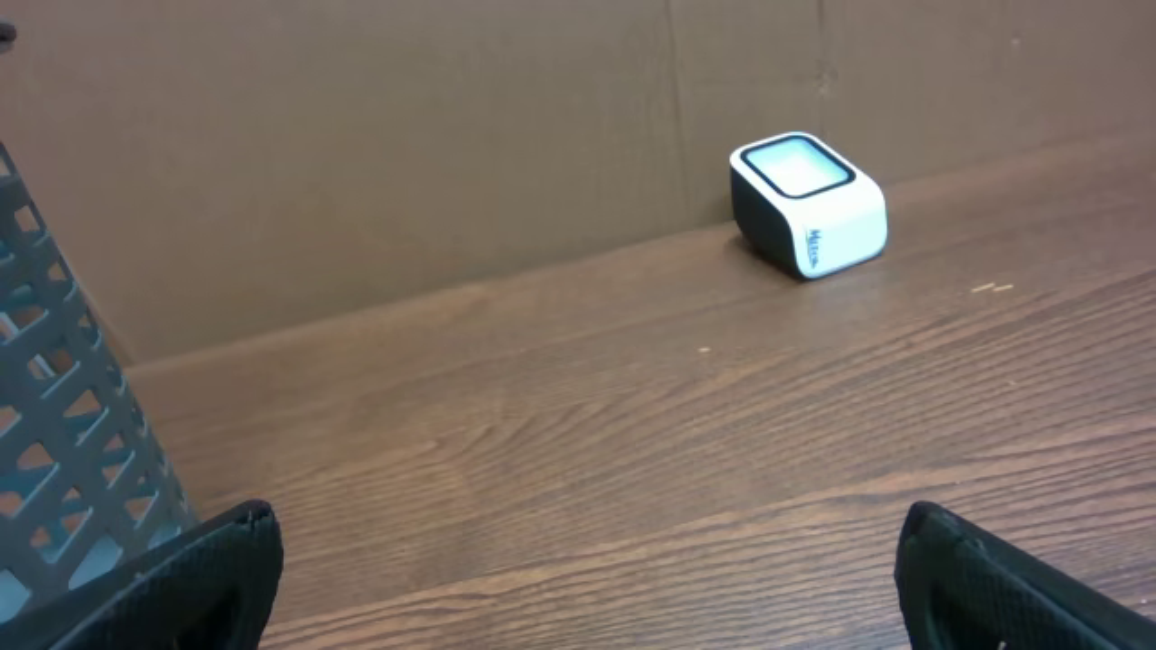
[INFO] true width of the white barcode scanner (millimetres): 118
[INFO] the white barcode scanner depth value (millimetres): 468
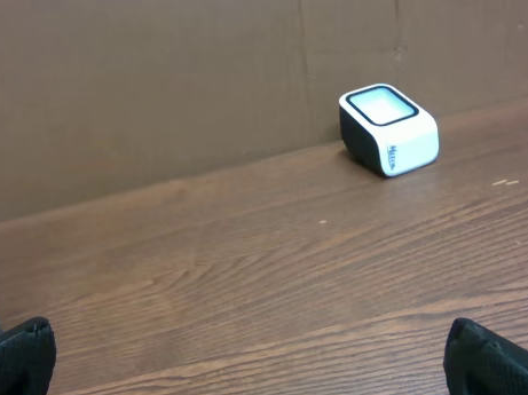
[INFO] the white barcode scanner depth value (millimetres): 470
